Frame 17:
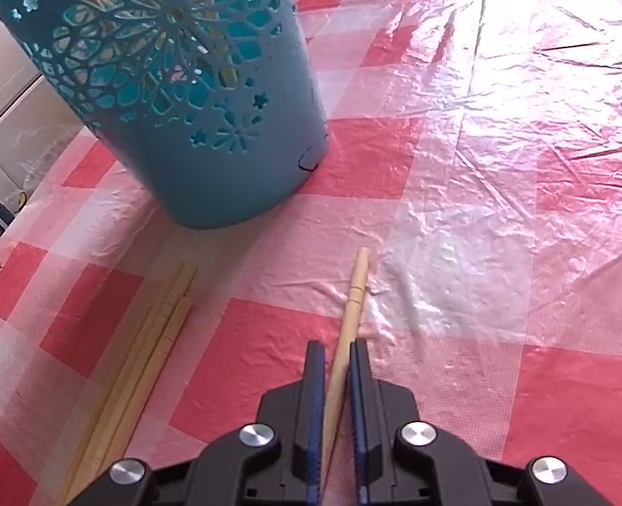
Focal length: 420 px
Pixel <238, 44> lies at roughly 133 mm from the camera.
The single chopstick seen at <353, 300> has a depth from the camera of 144 mm.
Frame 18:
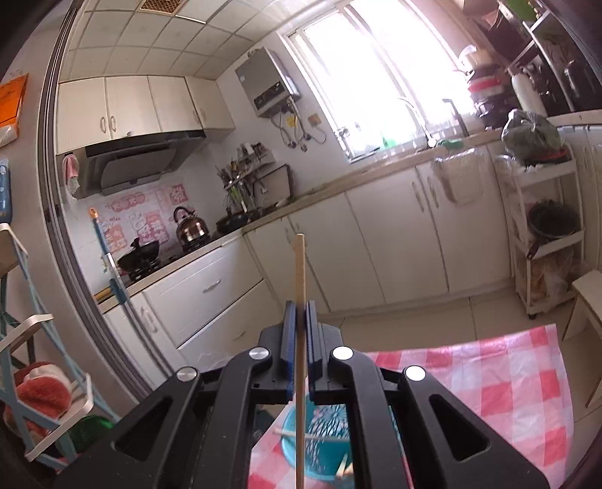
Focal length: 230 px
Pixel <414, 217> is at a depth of 966 mm.
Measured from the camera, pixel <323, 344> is 89 mm away.
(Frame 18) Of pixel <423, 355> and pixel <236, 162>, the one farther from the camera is pixel <236, 162>.
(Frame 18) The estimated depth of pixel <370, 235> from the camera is 1112 mm.
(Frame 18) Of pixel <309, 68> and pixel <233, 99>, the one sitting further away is pixel <233, 99>.
